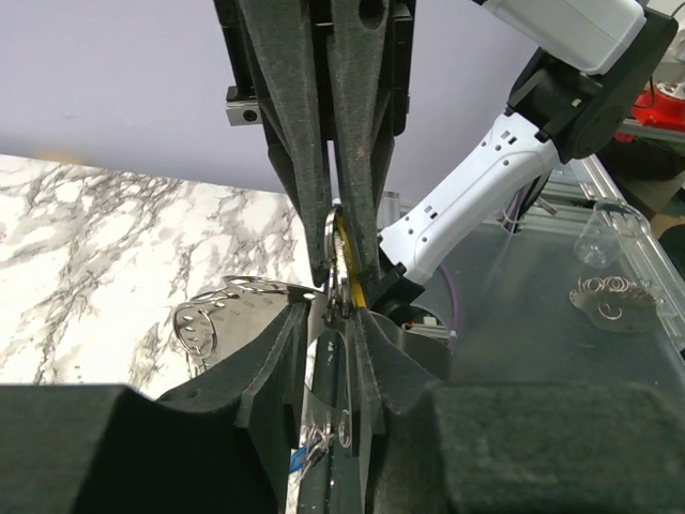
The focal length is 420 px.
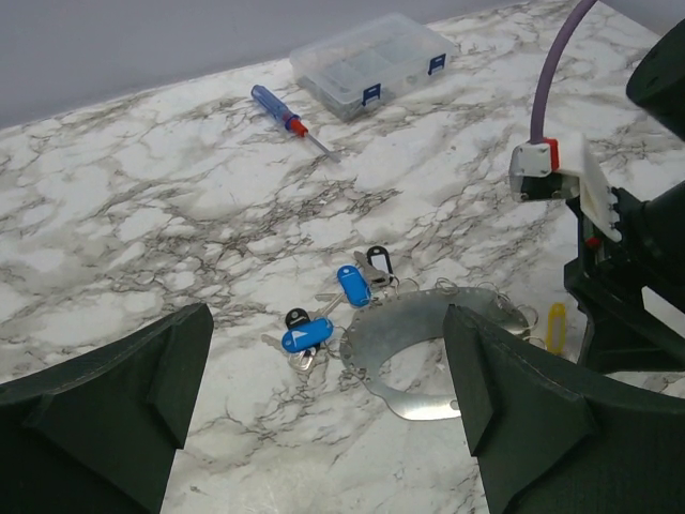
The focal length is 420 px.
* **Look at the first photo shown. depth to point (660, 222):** 216.4 centimeters
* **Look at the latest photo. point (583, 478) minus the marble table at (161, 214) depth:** -40.7 centimeters
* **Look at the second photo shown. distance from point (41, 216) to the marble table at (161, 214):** 13.8 centimeters
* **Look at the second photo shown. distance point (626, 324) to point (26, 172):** 64.4 centimeters
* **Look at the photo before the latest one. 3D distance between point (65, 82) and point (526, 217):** 82.2 centimeters
